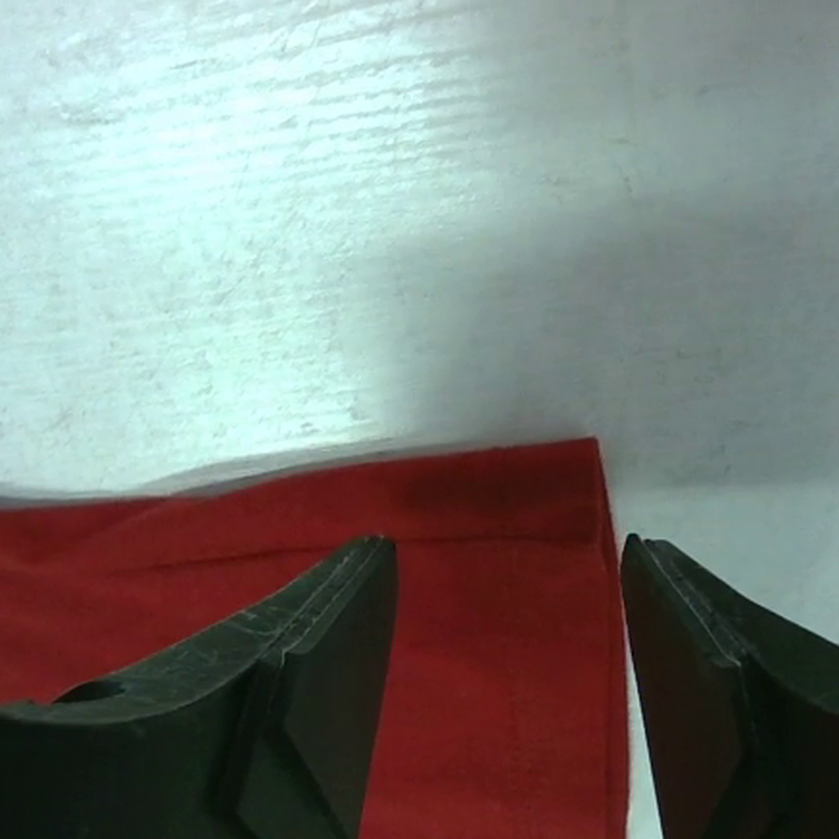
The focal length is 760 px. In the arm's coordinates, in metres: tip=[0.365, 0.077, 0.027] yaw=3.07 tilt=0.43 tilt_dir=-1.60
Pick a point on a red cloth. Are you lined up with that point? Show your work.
Red cloth: pixel (496, 811)
Going straight down, the gripper lands at: (498, 493)
Gap right in the picture ~ -0.001 m
Gap up in the picture ~ -0.097 m
Picture right, in the arm's axes = (cos(yaw), sin(yaw)) = (cos(3.07), sin(3.07)) = (-0.997, 0.072)
Picture up, in the arm's axes = (-sin(yaw), cos(yaw)) = (-0.072, -0.997)
Move = gap right * picture right + gap up * picture up = -0.001 * (-0.997, 0.072) + (-0.097) * (-0.072, -0.997) = (0.008, 0.097) m
Goal = tip + move = (0.365, 0.077) + (0.008, 0.097) = (0.373, 0.174) m
Length of the move = sqrt(0.008**2 + 0.097**2) = 0.097 m
Lined up (within 0.02 m)? 0.097 >= 0.02, so no
